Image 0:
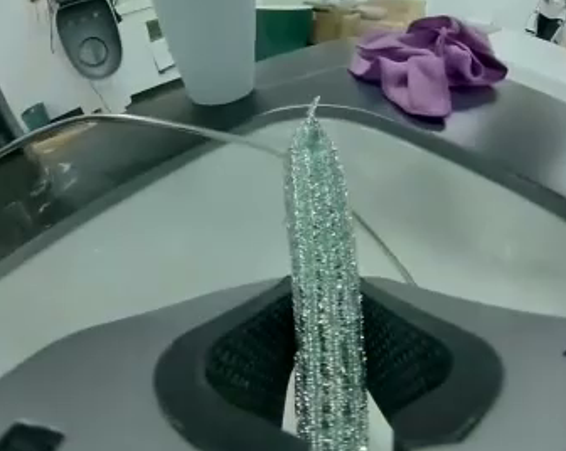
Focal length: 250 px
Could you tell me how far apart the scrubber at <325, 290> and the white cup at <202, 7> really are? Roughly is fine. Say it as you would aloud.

sixteen centimetres

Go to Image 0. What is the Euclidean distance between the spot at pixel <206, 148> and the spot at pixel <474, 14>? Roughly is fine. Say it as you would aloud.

four hundred ninety-six centimetres

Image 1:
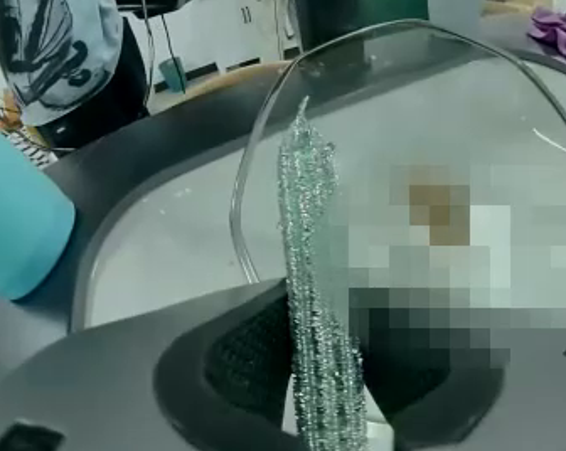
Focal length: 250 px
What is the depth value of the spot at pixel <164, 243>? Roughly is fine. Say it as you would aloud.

sixteen centimetres

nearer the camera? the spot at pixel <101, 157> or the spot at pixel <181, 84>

the spot at pixel <101, 157>

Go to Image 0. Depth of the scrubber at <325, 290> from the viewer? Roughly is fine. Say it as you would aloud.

eight centimetres

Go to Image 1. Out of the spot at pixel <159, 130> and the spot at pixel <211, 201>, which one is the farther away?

the spot at pixel <159, 130>

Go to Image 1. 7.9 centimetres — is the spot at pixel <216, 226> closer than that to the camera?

no

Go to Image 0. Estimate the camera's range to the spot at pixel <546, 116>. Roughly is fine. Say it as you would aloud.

thirteen centimetres

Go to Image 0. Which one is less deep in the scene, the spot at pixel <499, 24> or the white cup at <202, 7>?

the white cup at <202, 7>

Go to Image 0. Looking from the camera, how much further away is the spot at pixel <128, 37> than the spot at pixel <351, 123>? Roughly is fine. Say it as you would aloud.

one hundred twenty-five centimetres

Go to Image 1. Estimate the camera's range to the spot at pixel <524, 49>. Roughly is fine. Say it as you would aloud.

sixteen centimetres

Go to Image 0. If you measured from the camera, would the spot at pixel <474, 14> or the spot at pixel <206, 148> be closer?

the spot at pixel <206, 148>

